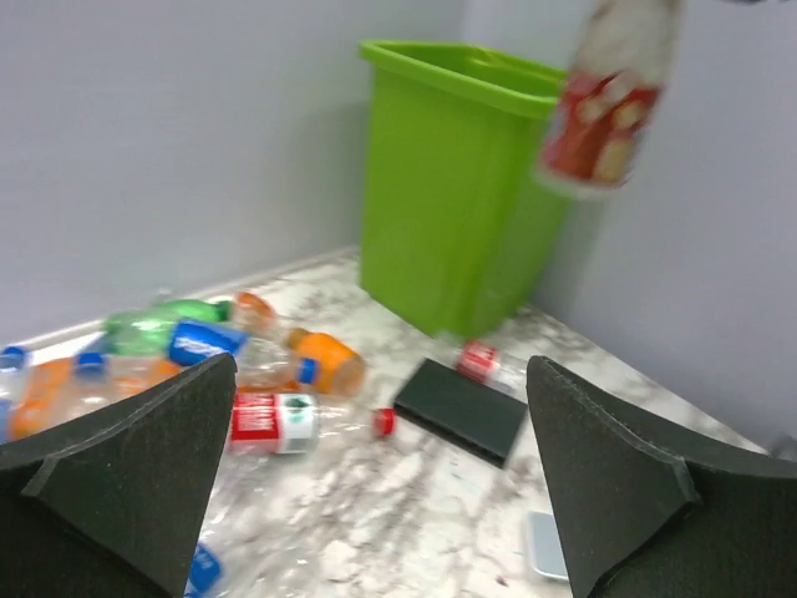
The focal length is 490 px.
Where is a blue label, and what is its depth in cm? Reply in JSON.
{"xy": [197, 341], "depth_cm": 55.2}
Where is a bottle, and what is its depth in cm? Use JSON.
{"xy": [341, 376], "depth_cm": 60.3}
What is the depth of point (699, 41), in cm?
62.3
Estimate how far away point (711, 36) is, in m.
0.61
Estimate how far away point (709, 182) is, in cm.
66.8
